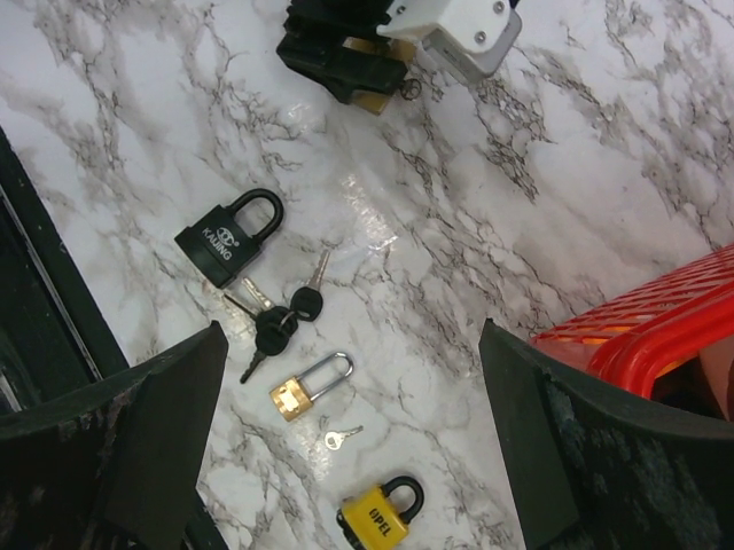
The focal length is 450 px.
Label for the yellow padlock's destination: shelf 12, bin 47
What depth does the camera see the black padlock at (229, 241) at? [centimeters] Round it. 37 cm
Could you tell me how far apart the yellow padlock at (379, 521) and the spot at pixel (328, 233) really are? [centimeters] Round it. 24 cm
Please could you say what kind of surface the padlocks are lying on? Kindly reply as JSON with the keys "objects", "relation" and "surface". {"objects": "padlocks", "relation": "on", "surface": "white and grey marble-patterned surface"}
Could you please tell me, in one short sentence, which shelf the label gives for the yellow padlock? The label gives shelf 12 for the yellow padlock.
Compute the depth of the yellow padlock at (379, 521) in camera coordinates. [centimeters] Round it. 35 cm
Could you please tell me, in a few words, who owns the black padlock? Sorry, the photo can't tell.
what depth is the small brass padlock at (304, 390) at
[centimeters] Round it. 38 cm
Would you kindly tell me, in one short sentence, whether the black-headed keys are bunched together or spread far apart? The black-headed keys are bunched together.
